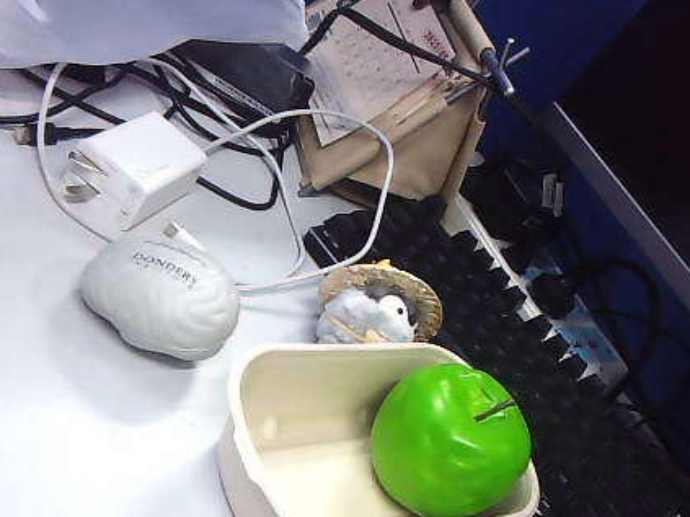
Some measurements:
Operator: need width of the green apple
Robot: about 7.9 centimeters
Operator: Estimate depth: the green apple.
Robot: about 36.4 centimeters
